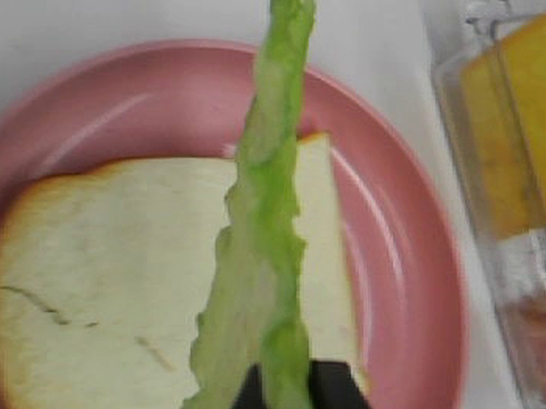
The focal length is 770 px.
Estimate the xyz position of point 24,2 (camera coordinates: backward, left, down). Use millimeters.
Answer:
(-295, 93, -76)

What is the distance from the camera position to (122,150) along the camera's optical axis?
0.292m

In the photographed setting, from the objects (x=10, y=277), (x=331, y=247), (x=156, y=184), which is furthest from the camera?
(x=331, y=247)

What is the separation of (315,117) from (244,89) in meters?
0.032

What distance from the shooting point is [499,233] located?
1.138ft

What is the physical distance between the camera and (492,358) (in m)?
0.354

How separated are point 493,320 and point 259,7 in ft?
0.587

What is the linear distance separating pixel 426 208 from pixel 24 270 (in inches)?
6.28

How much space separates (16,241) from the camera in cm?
25.9

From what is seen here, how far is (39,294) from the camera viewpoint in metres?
0.255

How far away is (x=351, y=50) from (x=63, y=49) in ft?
0.418

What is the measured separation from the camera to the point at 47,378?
25.0 centimetres

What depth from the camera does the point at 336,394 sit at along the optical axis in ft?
0.339

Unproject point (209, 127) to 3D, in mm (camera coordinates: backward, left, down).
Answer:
(-309, 25, -31)

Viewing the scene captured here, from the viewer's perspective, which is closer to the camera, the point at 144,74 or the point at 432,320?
the point at 144,74

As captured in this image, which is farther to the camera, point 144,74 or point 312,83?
point 312,83

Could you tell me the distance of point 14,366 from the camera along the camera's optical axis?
0.248 m

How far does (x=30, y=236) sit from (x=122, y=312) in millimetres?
40

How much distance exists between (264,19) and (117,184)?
0.108m

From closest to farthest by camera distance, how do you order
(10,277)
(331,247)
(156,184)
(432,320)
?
(10,277) < (156,184) < (331,247) < (432,320)

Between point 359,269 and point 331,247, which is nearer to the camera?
point 331,247

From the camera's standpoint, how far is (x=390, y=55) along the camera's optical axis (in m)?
0.358

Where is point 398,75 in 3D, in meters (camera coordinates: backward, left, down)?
(-0.358, -0.059, -0.060)
